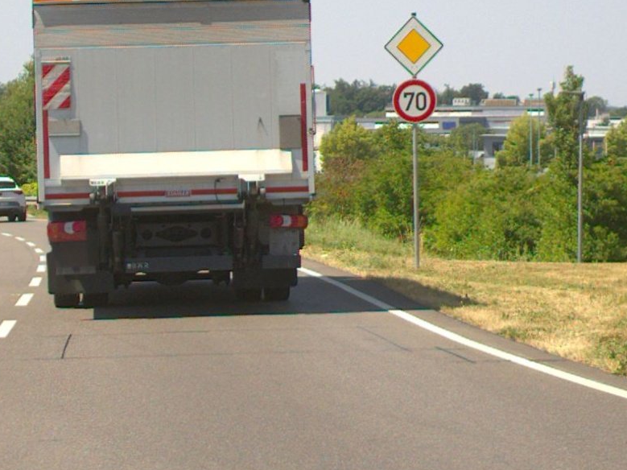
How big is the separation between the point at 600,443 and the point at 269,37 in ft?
39.0

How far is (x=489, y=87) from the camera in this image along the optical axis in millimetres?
36726

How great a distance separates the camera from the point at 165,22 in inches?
966

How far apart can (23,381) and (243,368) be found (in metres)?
1.45

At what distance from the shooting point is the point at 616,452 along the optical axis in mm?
12745

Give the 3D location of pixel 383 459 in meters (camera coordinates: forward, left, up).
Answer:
(12.61, -0.32, -1.01)

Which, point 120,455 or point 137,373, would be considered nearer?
point 120,455

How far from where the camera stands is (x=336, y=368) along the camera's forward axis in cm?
1787

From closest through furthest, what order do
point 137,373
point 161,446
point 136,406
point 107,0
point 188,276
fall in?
point 161,446
point 136,406
point 137,373
point 107,0
point 188,276

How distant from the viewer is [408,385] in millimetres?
16791

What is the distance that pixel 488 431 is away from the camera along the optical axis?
13.7 metres

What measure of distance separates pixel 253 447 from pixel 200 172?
11.4 metres

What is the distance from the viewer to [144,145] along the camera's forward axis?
80.4 ft

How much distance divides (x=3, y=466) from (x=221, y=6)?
12.3 meters

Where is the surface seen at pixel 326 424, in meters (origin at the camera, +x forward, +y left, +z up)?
(14.29, -0.07, -0.97)

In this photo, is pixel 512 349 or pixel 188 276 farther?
pixel 188 276

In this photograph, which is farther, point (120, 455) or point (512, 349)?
point (512, 349)

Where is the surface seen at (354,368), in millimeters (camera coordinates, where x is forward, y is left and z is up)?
(17845, -264, -860)

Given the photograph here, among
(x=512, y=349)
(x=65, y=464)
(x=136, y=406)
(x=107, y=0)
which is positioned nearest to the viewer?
(x=65, y=464)

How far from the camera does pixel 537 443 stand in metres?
13.2

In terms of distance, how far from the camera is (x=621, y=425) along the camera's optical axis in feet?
46.5

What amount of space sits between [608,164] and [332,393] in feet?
179

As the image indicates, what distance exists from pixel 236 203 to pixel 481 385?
8.22 m
